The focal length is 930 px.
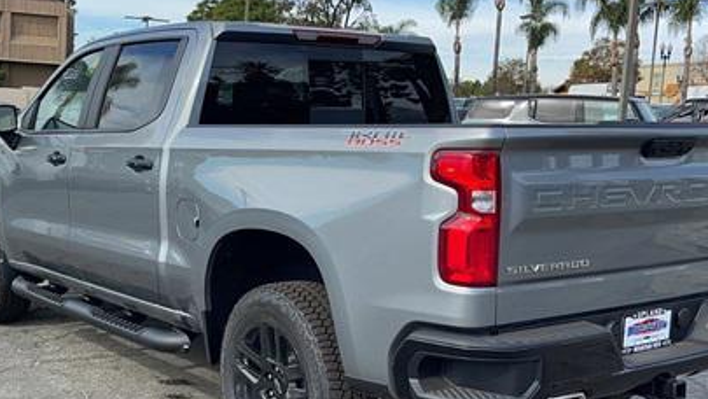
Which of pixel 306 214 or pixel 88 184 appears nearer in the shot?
pixel 306 214

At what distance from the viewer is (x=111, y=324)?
4715 mm

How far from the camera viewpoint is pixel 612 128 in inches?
130

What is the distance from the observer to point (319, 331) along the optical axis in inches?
138

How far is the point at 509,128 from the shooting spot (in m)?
3.04

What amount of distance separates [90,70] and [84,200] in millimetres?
812

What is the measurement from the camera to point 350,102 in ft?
15.8

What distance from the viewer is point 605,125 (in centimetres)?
335

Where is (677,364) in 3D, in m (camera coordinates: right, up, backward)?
(1.18, -0.61, -3.49)

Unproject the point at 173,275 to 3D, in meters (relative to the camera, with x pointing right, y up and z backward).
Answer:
(-0.83, -0.35, -4.24)

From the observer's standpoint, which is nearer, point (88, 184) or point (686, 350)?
point (686, 350)

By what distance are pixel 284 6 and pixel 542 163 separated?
54.0m

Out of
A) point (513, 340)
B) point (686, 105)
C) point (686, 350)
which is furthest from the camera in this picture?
point (686, 105)

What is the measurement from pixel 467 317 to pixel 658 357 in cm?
90

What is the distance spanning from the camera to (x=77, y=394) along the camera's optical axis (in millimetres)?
4785

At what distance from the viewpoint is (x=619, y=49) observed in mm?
57456

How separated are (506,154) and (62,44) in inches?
2986

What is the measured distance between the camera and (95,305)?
16.8 feet

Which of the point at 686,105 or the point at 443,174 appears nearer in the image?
the point at 443,174

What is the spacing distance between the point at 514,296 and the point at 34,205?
3.40m

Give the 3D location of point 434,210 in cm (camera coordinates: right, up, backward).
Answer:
(26, -4, -306)

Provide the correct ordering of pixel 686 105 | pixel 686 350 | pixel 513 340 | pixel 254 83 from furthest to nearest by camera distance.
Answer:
pixel 686 105
pixel 254 83
pixel 686 350
pixel 513 340

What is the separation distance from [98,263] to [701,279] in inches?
115
